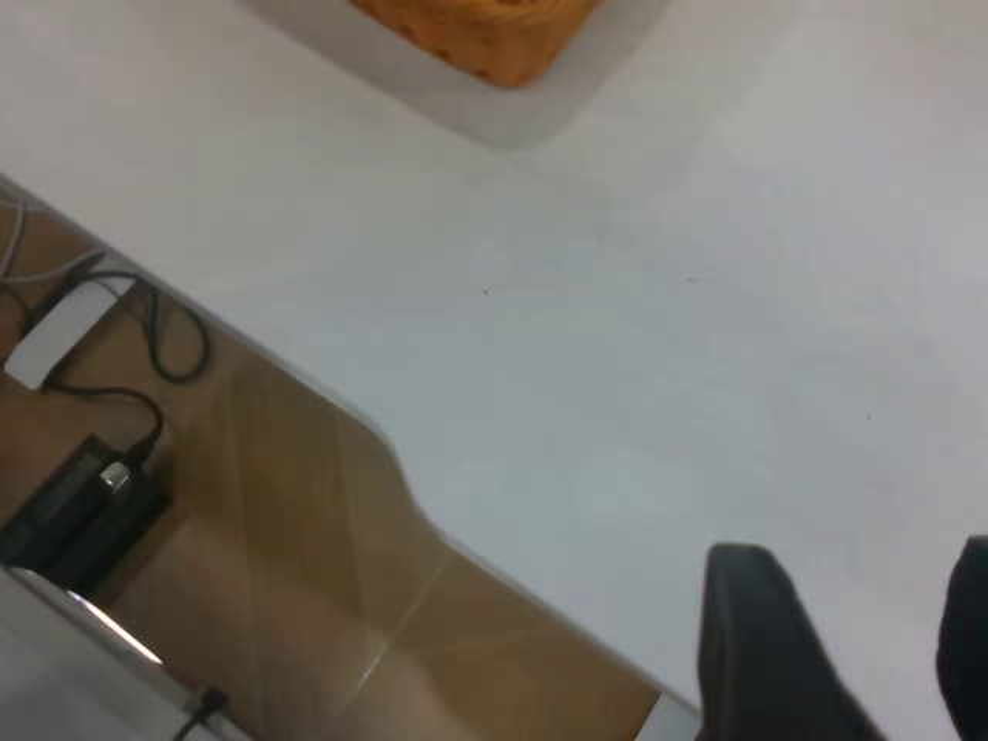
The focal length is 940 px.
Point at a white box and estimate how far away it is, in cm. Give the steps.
Position in the image: (54, 334)
Endpoints: (51, 310), (82, 338)
Span in pixels = sqrt((82 - 51)**2 + (338 - 310)**2) = 42 px
Actual span ~ 6.2 cm
Depth = focal length * actual span / span in pixels = 940 * 6.2 / 42 = 138.8 cm
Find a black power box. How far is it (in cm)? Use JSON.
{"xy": [87, 496], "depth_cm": 122.1}
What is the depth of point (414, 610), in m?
1.248
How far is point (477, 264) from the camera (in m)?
0.467
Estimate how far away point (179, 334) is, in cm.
138.2
